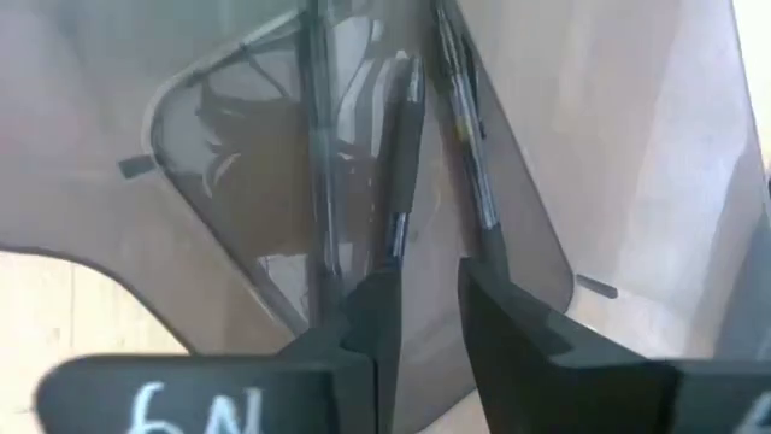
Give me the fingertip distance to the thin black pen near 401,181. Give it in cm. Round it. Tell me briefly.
The thin black pen near 401,181 is located 6 cm from the end effector's fingertips.
